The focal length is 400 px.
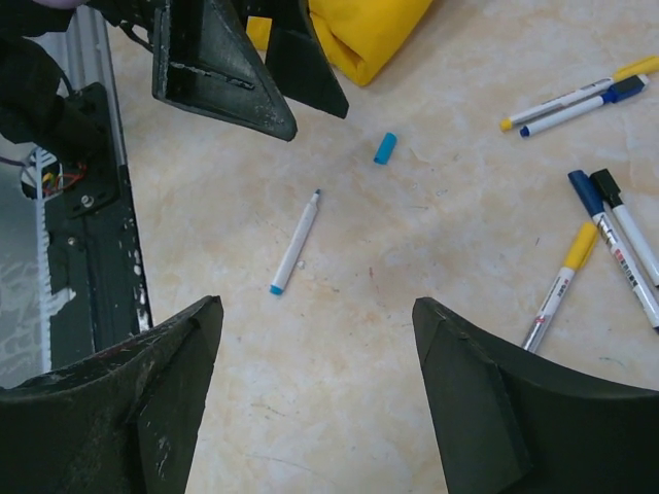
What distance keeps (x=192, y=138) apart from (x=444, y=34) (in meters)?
0.306

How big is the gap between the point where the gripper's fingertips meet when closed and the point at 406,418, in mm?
211

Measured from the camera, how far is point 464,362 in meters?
0.098

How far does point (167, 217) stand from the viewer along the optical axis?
44.7cm

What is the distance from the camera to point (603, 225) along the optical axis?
12.38 inches

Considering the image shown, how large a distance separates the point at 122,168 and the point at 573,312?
500 mm

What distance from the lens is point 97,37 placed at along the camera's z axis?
598 mm

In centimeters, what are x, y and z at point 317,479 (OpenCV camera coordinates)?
(-0.9, 18.2, 31.8)

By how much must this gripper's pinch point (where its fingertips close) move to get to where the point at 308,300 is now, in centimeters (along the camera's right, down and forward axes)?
(-1.5, 2.5, 22.1)

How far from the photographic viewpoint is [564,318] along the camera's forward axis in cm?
30.9

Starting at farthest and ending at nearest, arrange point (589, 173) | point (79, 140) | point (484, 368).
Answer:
point (79, 140)
point (589, 173)
point (484, 368)

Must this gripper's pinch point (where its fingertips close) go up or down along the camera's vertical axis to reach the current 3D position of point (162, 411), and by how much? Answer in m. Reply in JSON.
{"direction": "down", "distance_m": 0.018}

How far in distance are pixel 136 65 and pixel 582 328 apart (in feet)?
1.999

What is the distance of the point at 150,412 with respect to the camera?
0.288 feet

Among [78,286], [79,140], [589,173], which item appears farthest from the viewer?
[79,140]

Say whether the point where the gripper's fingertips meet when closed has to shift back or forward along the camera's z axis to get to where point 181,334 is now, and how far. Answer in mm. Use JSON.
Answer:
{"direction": "back", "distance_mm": 41}

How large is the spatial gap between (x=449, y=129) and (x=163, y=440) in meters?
0.370

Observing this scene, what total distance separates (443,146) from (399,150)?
4.2cm

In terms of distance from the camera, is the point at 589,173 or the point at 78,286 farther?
the point at 78,286

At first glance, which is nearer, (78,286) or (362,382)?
(362,382)

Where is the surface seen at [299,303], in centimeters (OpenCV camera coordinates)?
(-2.8, 4.8, 37.1)

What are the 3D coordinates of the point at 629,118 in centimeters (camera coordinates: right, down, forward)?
(26.0, -11.4, 34.6)

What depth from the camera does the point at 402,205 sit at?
37.6 cm

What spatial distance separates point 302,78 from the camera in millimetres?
315

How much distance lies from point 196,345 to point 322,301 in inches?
9.83

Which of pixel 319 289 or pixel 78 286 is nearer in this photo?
pixel 319 289

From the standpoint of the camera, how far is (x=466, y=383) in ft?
0.319
